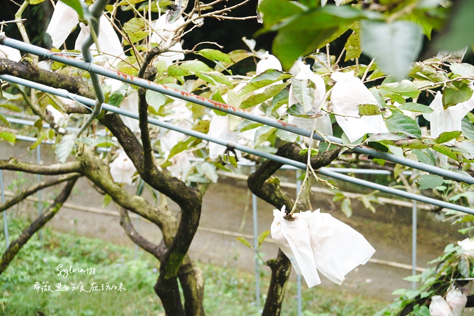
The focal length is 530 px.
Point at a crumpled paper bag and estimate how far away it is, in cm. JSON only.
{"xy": [320, 245], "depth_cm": 124.5}
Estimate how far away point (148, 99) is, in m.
1.466
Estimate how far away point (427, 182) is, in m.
1.408
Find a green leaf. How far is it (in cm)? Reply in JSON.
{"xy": [313, 30], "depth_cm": 69.1}
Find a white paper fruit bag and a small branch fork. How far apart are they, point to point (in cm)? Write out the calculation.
White paper fruit bag: pixel (295, 245), depth ≈ 123.4 cm
Small branch fork: pixel (307, 176), depth ≈ 121.1 cm
Difference in the image plane ≈ 16.4 cm
Depth difference = 123.4 - 121.1 = 2.3 cm
Total distance = √(difference in the image plane² + depth difference²) = √(16.4² + 2.3²) = 16.6 cm
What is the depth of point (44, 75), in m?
1.533
